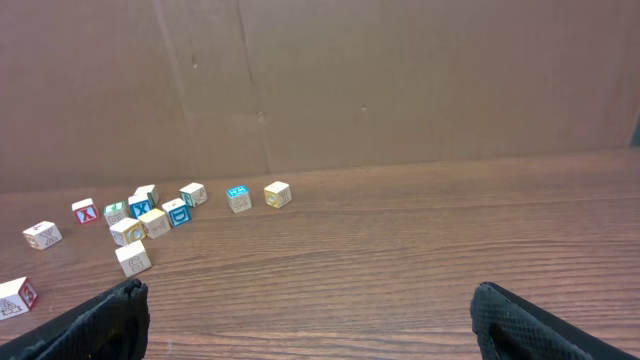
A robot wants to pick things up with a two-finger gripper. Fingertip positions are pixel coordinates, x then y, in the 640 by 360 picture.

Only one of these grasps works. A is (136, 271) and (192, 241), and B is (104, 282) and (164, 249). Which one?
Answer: B

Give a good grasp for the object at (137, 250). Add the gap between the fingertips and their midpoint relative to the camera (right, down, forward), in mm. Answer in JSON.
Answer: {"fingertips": [[115, 274], [156, 255]], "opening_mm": 51, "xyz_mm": [-231, 110, 413]}

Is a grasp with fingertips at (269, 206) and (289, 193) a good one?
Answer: Yes

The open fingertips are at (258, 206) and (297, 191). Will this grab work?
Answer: Yes

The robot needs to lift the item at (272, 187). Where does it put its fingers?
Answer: [[260, 203], [297, 195]]

